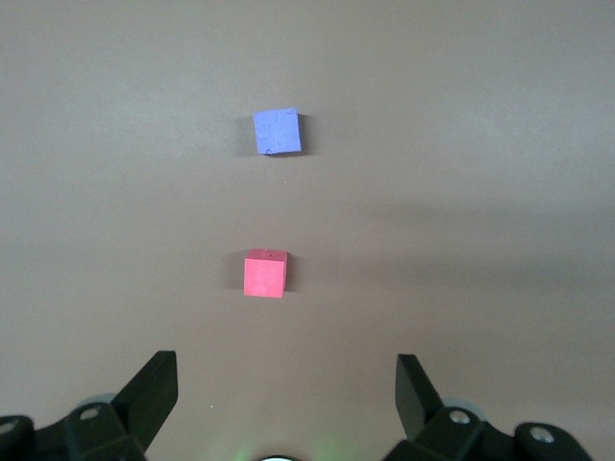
**Give the depth of the purple-blue cube relative to the camera.**
Approximately 20.7 inches.

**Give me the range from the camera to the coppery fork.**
I can't answer that: there isn't a coppery fork in the photo.

**Check whether the camera can see a pinkish-red cube. True or false?**
True

